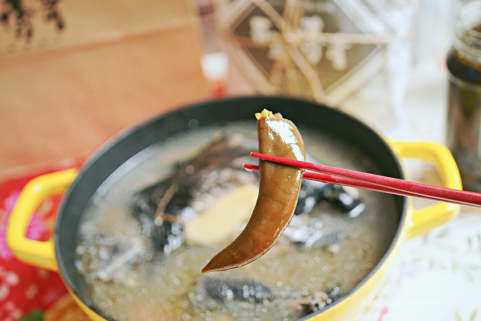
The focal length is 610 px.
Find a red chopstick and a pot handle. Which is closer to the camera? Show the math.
Red chopstick: pixel (353, 183), depth ~ 31.4 cm
Pot handle: pixel (26, 214), depth ~ 44.7 cm
Compare the depths: 31.4 < 44.7
Closer: red chopstick
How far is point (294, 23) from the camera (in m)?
0.536
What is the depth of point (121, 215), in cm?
48.0
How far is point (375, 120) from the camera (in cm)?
58.5
